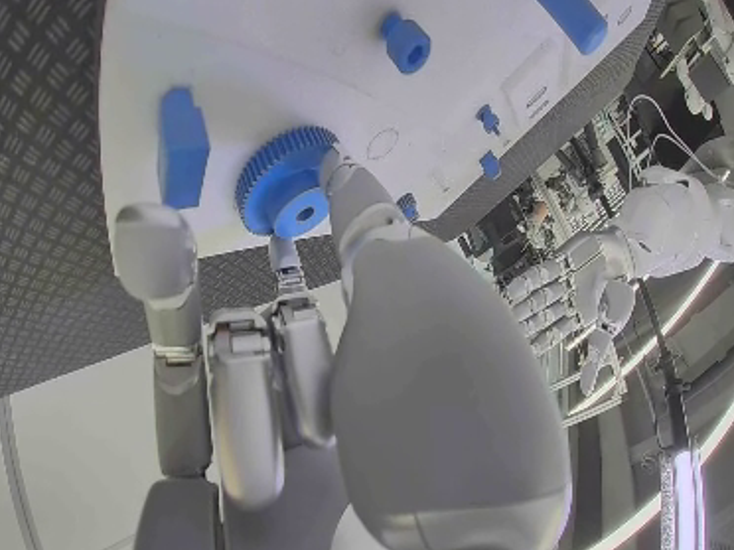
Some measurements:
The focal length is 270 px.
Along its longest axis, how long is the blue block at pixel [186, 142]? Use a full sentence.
In real life, the blue block at pixel [186, 142] is about 31 millimetres long.
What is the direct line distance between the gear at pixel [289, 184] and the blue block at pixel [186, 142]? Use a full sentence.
As the crow flies, the gear at pixel [289, 184] to the blue block at pixel [186, 142] is 62 millimetres.
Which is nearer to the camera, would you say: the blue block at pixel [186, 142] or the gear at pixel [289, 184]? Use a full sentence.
Comparing the blue block at pixel [186, 142] with the gear at pixel [289, 184], the nearer to the camera is the blue block.
